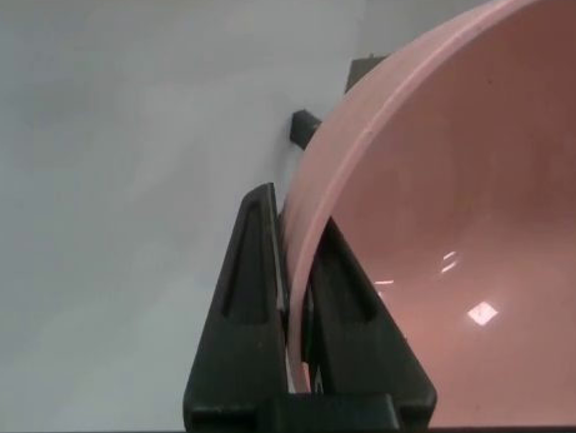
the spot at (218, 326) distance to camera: 2.9 in
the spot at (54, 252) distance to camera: 8.2 in
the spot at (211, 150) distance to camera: 9.3 in
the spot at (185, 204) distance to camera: 9.8 in
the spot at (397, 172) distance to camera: 5.5 in
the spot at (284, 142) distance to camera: 10.7 in
